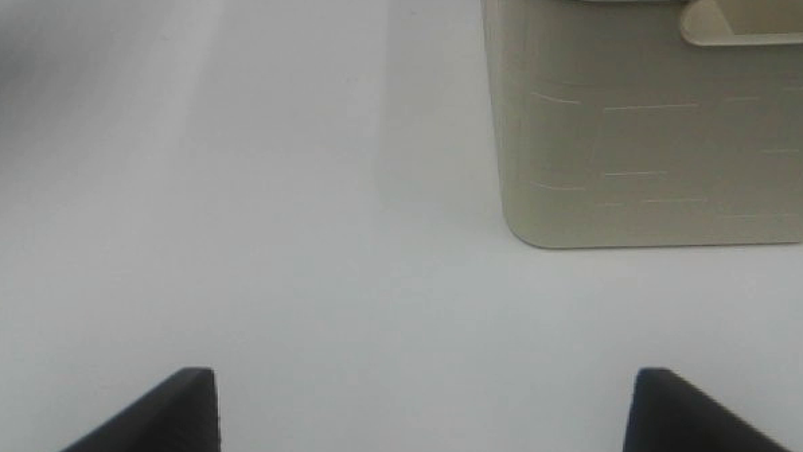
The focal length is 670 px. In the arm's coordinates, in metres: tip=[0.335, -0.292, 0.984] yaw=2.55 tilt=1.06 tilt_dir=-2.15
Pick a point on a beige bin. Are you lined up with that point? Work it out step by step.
Beige bin: pixel (665, 104)
Spot straight below the gripper: below the image
Offset right in the image ≈ 0.112 m
Offset up in the image ≈ 0.191 m
Image right, in the arm's axes = (cos(yaw), sin(yaw)) = (cos(2.55), sin(2.55)) = (-0.830, 0.558)
Image up, in the arm's axes = (-sin(yaw), cos(yaw)) = (-0.558, -0.830)
Move = offset right * image right + offset up * image up = 0.112 * (-0.830, 0.558) + 0.191 * (-0.558, -0.830) = (-0.200, -0.096) m
New position = tip + move = (0.335, -0.292) + (-0.200, -0.096) = (0.135, -0.388) m
Distance to move = sqrt((-0.200)^2 + (-0.096)^2) = 0.222 m
Lined up (within 0.02 m)? 0.222 >= 0.02, so no
